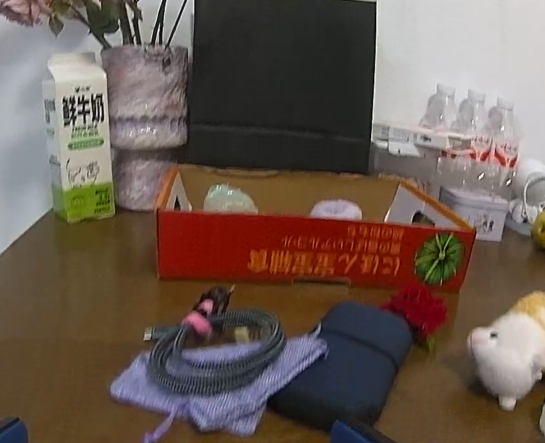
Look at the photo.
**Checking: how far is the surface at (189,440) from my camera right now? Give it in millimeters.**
247 millimetres

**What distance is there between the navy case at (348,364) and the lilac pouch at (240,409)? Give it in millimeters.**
76 millimetres

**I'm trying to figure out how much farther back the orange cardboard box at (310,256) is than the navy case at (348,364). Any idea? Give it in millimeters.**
167 millimetres

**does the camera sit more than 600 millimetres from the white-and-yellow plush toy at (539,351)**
no

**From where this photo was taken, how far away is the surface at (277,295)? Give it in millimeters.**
440 millimetres

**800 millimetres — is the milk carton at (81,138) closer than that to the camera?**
yes

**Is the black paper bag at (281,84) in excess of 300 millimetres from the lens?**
yes

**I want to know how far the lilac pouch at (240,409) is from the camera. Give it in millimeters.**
256 millimetres

